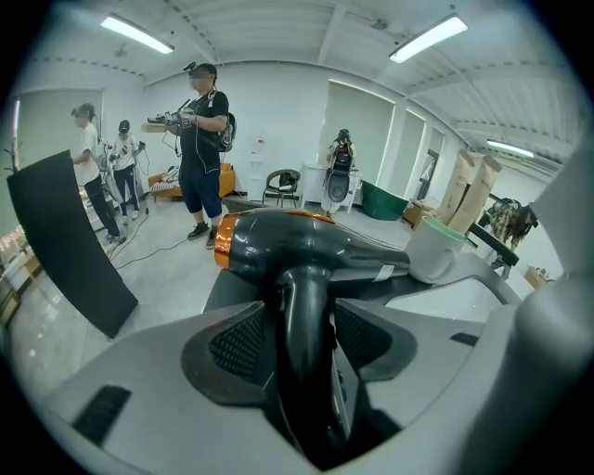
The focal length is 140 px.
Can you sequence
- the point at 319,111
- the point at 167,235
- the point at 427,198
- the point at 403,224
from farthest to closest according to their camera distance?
the point at 427,198
the point at 403,224
the point at 319,111
the point at 167,235

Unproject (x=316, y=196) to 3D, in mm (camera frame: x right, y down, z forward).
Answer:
(322, -688, 2410)

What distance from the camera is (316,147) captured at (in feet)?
7.755

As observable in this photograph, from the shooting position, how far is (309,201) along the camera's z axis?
265.8 cm

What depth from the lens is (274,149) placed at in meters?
2.285

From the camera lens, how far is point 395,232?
2.201 metres

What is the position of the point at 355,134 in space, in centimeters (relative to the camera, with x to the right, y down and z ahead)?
(110.9, -199.8, 230.6)

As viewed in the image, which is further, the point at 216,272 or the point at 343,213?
the point at 343,213

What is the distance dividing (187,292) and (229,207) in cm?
71.3

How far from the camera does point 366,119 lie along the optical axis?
214.8cm

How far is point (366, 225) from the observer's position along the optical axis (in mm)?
2243

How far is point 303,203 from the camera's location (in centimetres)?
245.3

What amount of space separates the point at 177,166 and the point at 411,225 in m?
4.922

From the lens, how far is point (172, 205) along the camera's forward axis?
1.885m

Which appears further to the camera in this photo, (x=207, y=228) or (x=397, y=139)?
(x=397, y=139)

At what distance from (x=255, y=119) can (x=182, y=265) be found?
97.99 inches

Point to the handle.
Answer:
[306, 314]

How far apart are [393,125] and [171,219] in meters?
4.377
